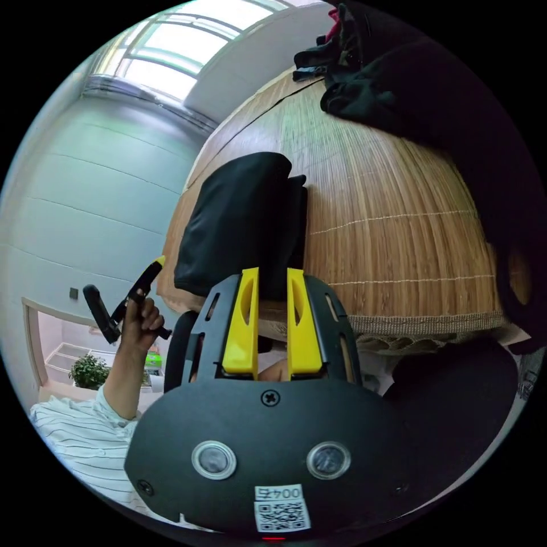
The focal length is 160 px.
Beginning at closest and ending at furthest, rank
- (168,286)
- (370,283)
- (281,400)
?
1. (281,400)
2. (370,283)
3. (168,286)

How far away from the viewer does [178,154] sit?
178.1 centimetres

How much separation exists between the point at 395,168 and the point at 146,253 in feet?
7.499

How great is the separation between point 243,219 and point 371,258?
0.190 meters

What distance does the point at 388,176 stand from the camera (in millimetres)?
170

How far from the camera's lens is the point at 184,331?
0.536m

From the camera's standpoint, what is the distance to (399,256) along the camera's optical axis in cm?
15.1

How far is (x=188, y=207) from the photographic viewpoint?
927mm

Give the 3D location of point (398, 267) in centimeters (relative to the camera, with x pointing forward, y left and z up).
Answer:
(15.0, -14.3, 1.0)

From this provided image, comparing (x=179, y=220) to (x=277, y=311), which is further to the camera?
(x=179, y=220)

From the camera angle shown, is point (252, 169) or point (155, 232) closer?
point (252, 169)

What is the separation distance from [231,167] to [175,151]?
2.684 meters

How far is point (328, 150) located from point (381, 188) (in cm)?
15.9

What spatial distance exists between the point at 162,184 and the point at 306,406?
262.6 cm

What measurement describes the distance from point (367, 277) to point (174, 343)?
642 mm

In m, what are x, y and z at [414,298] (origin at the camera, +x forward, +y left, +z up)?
(0.132, -0.152, -0.024)

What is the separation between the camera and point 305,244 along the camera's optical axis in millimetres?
252

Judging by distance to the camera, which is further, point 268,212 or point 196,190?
point 196,190

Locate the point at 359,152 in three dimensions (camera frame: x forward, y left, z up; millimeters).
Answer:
(207, -151, 220)

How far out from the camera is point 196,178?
3.503 feet

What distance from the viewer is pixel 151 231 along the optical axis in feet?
5.377

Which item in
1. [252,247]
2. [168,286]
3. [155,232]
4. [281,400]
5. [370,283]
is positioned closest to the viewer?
[281,400]

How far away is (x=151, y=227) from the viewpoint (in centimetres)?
163.7
